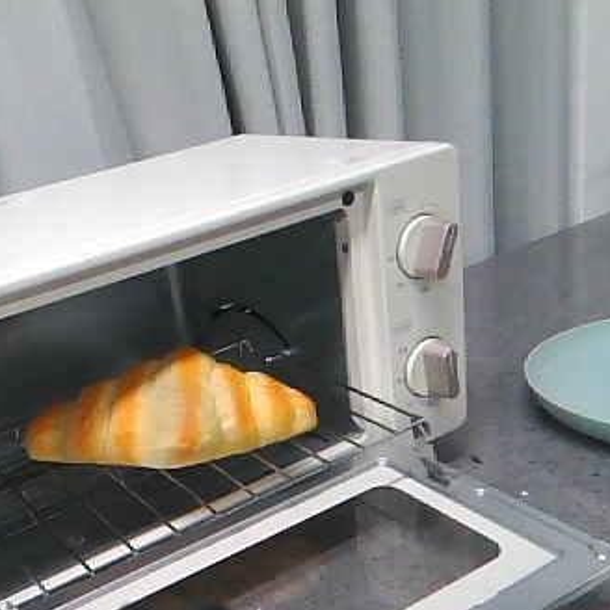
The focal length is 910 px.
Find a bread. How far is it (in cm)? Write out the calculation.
Position in the image: (181, 410)
Endpoints: (26, 446), (281, 383)
Size in pixels = √((281 - 26)² + (446 - 383)²) = 263 px
Physical size ≈ 14.1 cm
Distance from the camera = focal length · physical size / size in pixels = 910 · 14.1 / 263 = 48.8 cm
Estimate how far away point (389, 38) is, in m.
0.805
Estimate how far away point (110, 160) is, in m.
0.703
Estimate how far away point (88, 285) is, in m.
0.423
